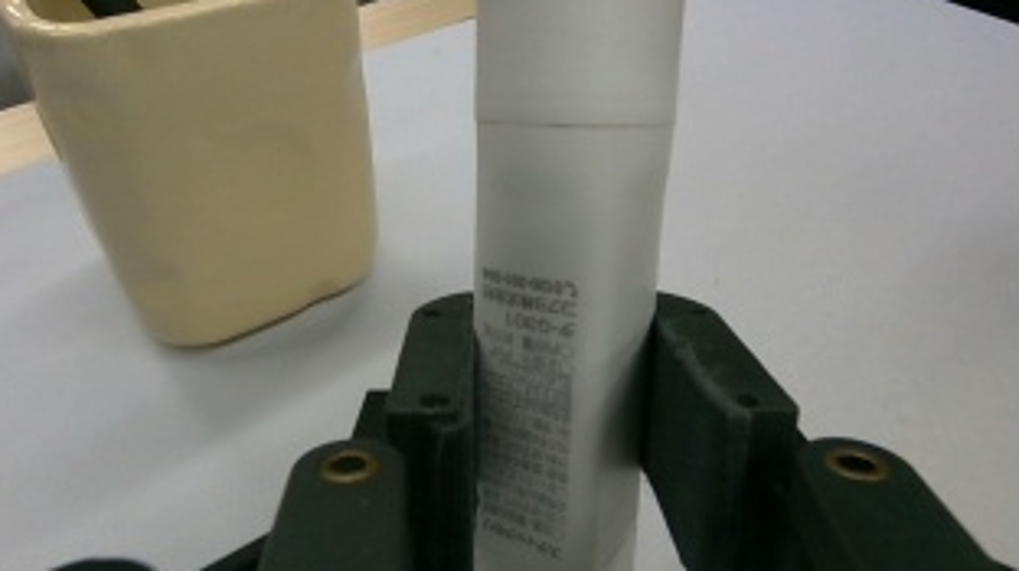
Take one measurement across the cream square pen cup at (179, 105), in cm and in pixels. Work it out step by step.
Physical size: about 8.4 cm
Edges: (58, 159), (357, 27)
Size in pixels = sqrt((357 - 58)^2 + (159 - 27)^2) = 327 px
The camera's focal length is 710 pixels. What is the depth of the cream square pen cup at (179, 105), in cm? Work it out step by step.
Depth = focal length * physical size / size in pixels = 710 * 8.4 / 327 = 18.2 cm
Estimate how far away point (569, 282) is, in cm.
8.6
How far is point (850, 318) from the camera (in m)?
0.27
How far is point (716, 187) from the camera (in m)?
0.32
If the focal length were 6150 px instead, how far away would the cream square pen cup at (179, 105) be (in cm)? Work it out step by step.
Depth = focal length * physical size / size in pixels = 6150 * 8.4 / 327 = 158.0 cm
